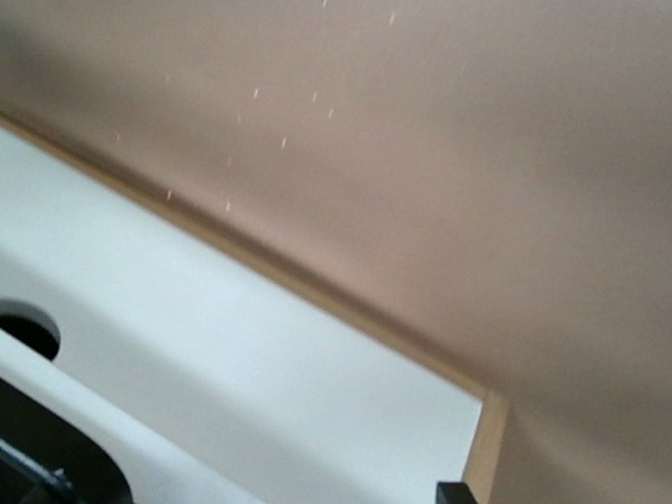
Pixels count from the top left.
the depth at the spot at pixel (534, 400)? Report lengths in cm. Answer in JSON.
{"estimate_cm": 25.4}
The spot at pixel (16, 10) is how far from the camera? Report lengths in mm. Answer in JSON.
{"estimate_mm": 264}
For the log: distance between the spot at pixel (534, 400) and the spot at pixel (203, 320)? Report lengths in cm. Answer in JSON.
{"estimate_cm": 14.1}
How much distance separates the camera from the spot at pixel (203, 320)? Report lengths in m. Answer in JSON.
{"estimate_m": 0.226}
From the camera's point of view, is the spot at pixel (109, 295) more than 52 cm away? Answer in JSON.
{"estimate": false}
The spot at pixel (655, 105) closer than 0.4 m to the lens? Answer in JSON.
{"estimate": true}
